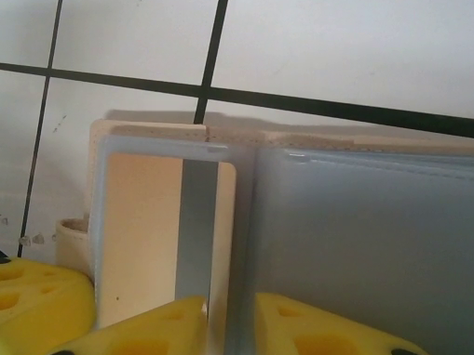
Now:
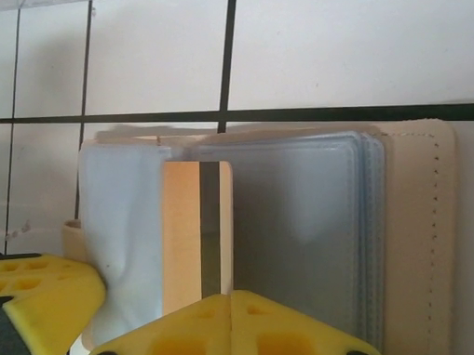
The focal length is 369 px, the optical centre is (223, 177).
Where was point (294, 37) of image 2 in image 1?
out of view
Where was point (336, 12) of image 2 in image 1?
out of view
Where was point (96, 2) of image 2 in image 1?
out of view
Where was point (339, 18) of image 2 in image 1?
out of view
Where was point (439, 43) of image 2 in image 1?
out of view
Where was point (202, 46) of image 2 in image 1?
out of view
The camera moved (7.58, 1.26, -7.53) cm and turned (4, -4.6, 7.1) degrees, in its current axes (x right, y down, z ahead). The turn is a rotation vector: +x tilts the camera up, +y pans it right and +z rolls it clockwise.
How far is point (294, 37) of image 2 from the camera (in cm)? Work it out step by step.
Match in image 1: out of view, so can't triangulate
Depth: about 11.3 cm
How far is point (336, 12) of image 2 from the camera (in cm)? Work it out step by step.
Match in image 1: out of view, so can't triangulate
Depth: about 10.4 cm
